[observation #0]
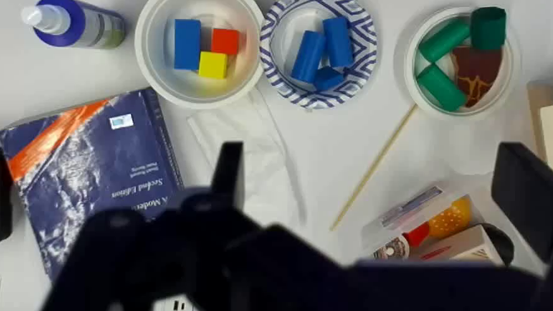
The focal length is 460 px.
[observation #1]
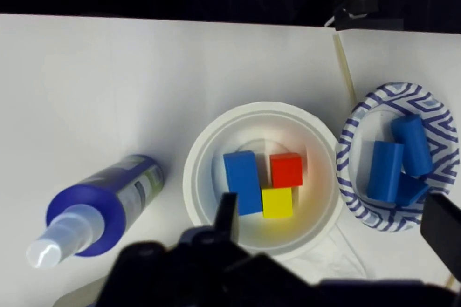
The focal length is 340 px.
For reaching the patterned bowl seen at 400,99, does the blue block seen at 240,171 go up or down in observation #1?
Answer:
up
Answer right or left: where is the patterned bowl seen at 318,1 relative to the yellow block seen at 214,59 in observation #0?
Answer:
right
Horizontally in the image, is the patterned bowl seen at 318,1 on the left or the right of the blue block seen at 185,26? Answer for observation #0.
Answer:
right
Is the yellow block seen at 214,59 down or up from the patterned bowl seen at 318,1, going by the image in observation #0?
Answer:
down
